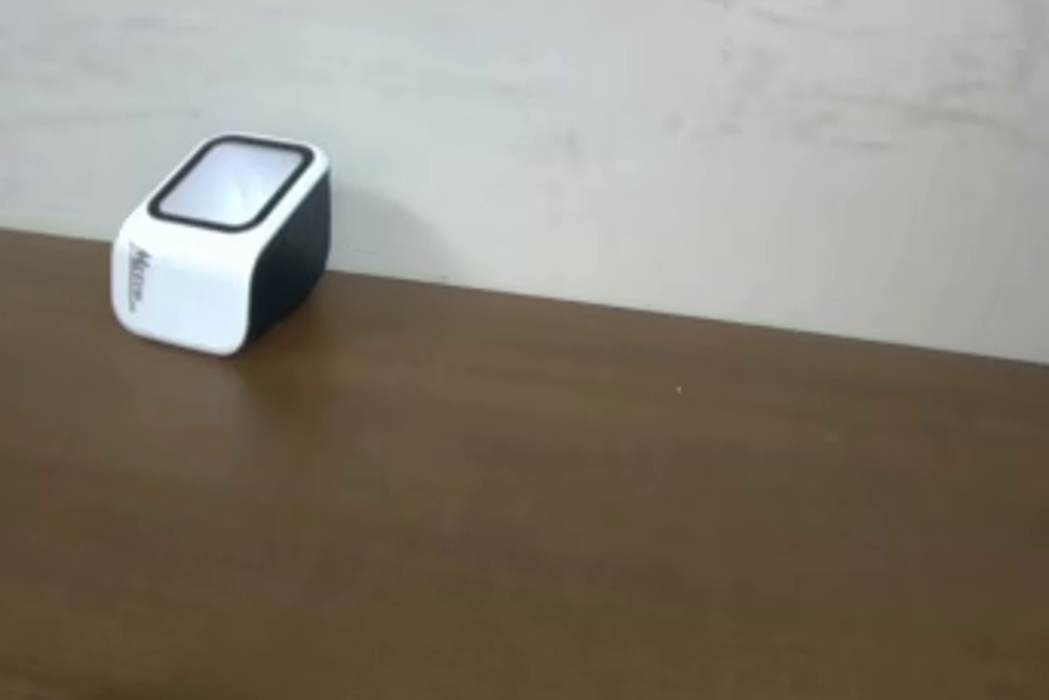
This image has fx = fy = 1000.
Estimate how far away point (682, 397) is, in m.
0.527
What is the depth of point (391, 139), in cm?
61.1
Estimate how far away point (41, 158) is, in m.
0.677
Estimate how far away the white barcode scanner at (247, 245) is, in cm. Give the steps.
True size ~ 11.5 cm
Endpoints: (129, 219), (324, 263)
Apparent size = sqrt((324 - 129)**2 + (263 - 219)**2) = 200 px
Distance from the camera = focal length * true size / apparent size = 1000 * 11.5 / 200 = 57.5 cm
